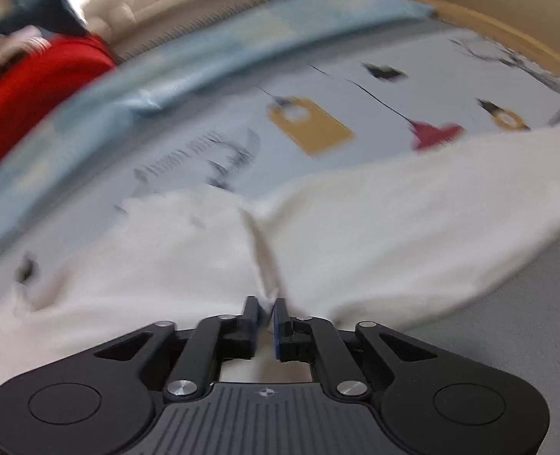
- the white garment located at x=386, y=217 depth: 217 mm
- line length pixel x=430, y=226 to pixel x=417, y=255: 30 mm
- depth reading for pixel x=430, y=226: 200 mm
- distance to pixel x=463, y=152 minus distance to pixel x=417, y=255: 52 mm
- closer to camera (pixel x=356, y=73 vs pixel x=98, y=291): pixel x=98, y=291
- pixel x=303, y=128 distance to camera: 309 mm
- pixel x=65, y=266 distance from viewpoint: 261 mm
